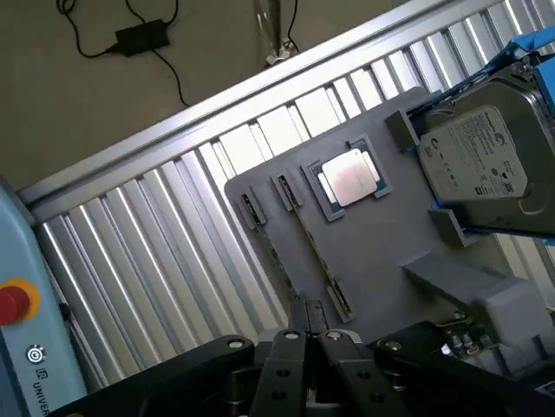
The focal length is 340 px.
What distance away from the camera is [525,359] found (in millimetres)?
329

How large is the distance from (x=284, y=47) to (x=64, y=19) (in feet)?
2.910

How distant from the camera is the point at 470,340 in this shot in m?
0.251

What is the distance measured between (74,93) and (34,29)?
0.255 m

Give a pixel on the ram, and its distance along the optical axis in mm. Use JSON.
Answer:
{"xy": [317, 254], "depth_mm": 311}

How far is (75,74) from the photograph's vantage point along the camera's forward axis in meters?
1.159

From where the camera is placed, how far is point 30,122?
117.0 cm

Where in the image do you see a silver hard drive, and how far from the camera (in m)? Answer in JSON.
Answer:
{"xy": [481, 156], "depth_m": 0.223}

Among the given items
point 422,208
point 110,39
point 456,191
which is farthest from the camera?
point 110,39

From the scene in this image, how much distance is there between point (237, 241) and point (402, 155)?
17.4 centimetres

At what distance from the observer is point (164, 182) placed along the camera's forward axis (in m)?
0.326

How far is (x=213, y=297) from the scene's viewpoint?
0.328 meters

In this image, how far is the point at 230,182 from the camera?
1.046 feet

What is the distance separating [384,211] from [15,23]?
1.457 m

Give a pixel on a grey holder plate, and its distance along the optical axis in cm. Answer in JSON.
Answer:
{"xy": [381, 243], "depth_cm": 31.7}

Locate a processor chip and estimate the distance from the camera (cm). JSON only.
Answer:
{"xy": [351, 178], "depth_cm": 30.2}

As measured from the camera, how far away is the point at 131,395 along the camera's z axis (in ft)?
0.251

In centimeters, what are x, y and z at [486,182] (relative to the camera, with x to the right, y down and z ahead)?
(14.3, -2.1, 23.1)

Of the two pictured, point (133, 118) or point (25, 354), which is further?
point (133, 118)

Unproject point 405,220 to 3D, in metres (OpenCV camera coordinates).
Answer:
(0.120, 0.007, 0.316)

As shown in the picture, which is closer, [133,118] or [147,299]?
[147,299]
